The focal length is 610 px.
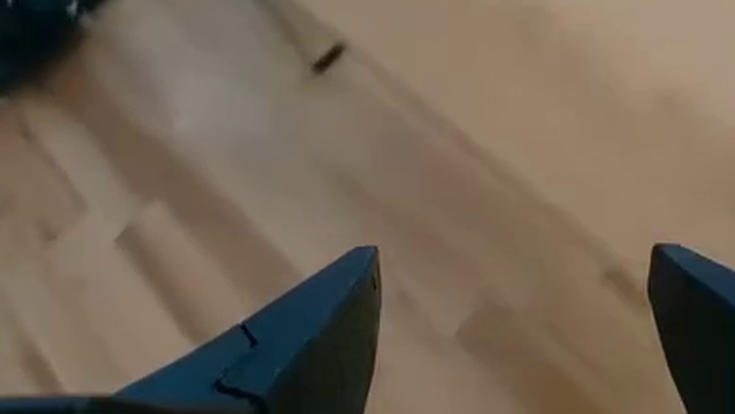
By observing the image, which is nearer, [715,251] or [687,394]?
[687,394]

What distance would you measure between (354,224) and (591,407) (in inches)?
7.87

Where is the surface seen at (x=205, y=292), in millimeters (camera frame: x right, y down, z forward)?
(-113, 60, 466)

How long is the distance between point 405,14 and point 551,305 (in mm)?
204

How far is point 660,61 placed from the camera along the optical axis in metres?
0.260

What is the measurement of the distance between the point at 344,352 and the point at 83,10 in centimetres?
61.2

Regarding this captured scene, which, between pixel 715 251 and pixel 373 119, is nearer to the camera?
pixel 715 251

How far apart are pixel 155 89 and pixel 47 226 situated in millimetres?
138

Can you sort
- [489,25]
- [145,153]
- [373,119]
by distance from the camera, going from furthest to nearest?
1. [145,153]
2. [373,119]
3. [489,25]

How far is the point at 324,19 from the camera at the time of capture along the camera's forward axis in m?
0.330

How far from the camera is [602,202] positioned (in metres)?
0.249

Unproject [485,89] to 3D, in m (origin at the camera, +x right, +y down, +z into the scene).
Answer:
(0.057, -0.056, 0.284)

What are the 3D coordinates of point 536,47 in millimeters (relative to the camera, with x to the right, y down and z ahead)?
(82, -77, 282)

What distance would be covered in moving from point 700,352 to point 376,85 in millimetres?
418

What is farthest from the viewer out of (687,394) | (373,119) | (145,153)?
(145,153)

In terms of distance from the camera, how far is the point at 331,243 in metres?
0.448

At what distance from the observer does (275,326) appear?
0.254 feet

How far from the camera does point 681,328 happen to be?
0.089m

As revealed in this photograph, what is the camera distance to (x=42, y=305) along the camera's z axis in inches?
19.97

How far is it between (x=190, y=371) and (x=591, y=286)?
0.354m

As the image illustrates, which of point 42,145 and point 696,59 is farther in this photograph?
point 42,145

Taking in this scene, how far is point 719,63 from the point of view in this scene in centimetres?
25.1

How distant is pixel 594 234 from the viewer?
9.66 inches
